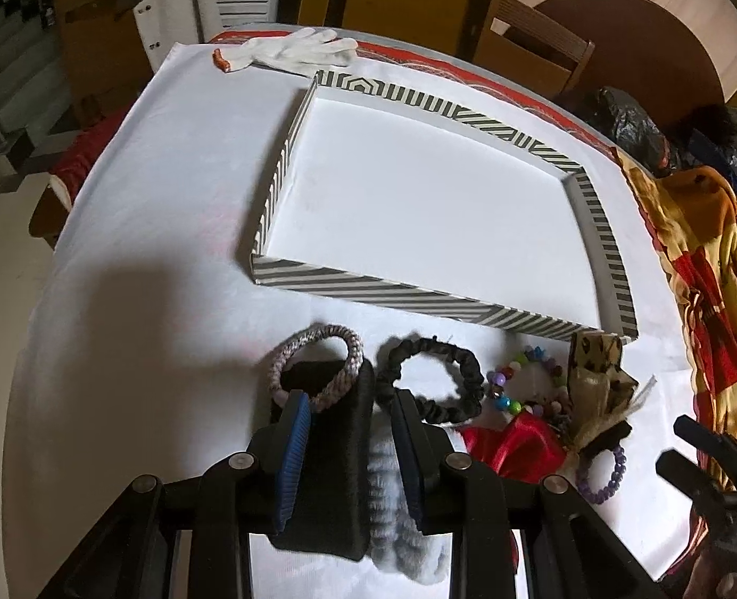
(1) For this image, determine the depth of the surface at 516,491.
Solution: 67 mm.
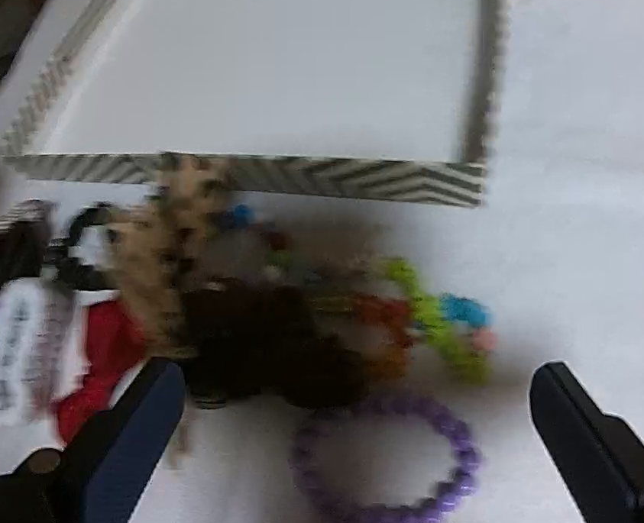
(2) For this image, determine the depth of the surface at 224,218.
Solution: 235 mm.
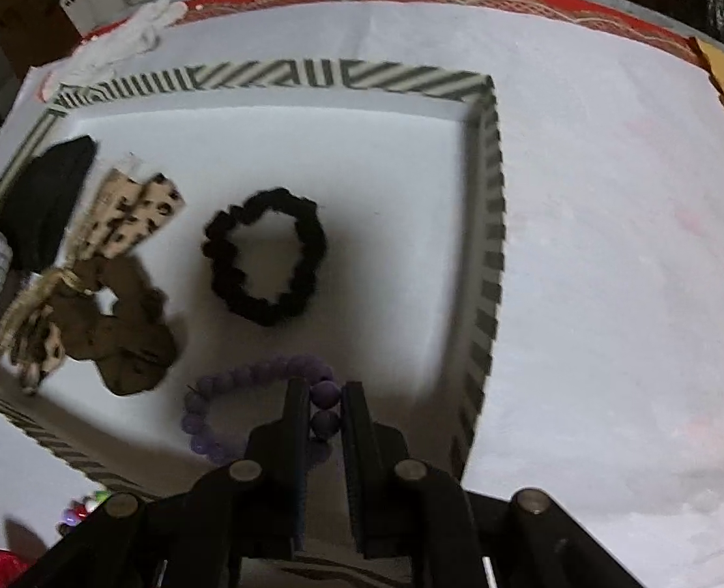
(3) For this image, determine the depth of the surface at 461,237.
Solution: 180 mm.
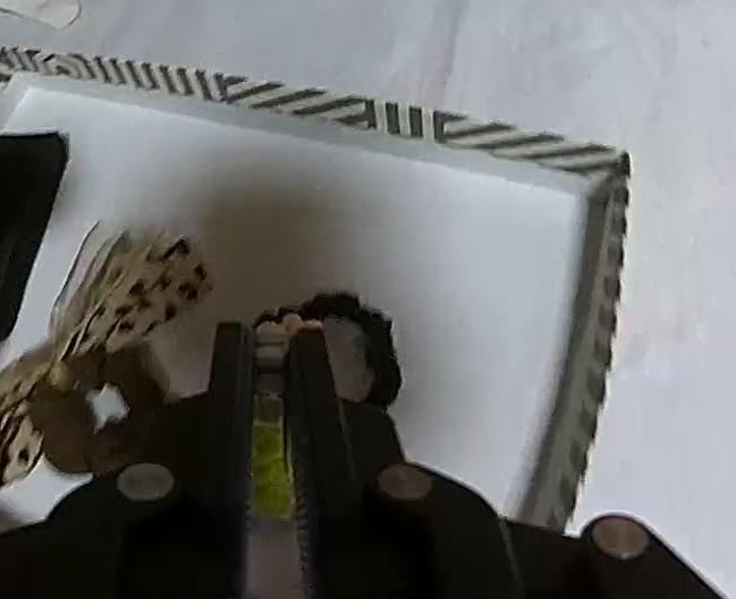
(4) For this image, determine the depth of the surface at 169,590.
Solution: 73 mm.
